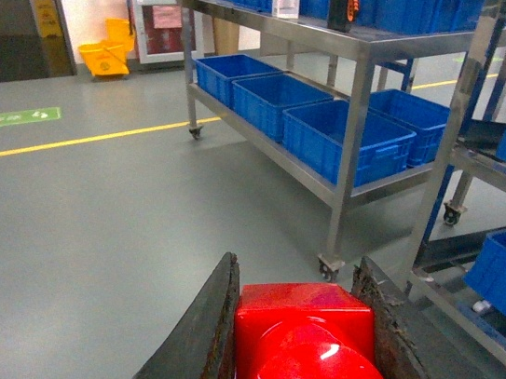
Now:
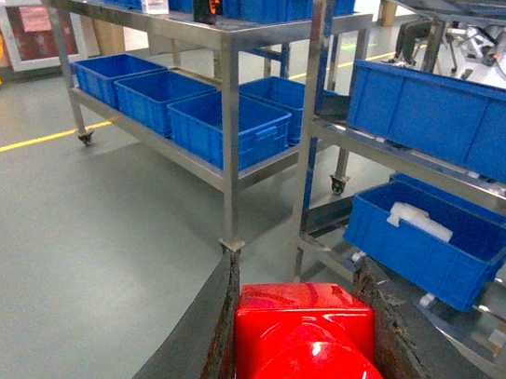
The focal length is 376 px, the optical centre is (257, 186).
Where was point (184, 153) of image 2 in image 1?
[295, 161]
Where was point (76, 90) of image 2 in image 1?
[195, 86]
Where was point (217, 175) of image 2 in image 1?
[327, 189]
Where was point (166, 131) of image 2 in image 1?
[277, 136]
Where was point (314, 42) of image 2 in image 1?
[472, 59]
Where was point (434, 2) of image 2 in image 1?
out of view
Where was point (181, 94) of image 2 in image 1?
[296, 100]
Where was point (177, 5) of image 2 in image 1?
[306, 9]
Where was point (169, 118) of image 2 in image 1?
[282, 123]
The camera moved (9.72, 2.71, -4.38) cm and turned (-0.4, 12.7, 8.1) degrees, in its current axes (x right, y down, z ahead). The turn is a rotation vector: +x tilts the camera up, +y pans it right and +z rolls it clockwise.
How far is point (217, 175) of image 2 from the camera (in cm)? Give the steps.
Same point in image 1: (327, 189)
Lens distortion: small
With the camera's turn undone = (327, 189) rotated by (0.4, -12.7, -8.1) degrees = (243, 182)
Shift in x = 243 − 217 = 26 px
Pixels from centre = 243 − 257 = -14 px
Depth = (focal length × move right − pixels from centre × move ahead) ÷ shift = (376 × 9.72 − (-14) × (-4.38)) ÷ 26 = (3654.72 − 61.32) ÷ 26 = 3593.4 ÷ 26 = 138.2 cm
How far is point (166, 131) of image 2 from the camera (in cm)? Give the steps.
Same point in image 1: (277, 136)
Lens distortion: small
With the camera's turn undone = (277, 136) rotated by (0.4, -12.7, -8.1) degrees = (186, 136)
Shift in x = 186 − 166 = 20 px
Pixels from centre = 186 − 257 = -71 px
Depth = (focal length × move right − pixels from centre × move ahead) ÷ shift = (376 × 9.72 − (-71) × (-4.38)) ÷ 20 = (3654.72 − 310.98) ÷ 20 = 3343.74 ÷ 20 = 167.2 cm
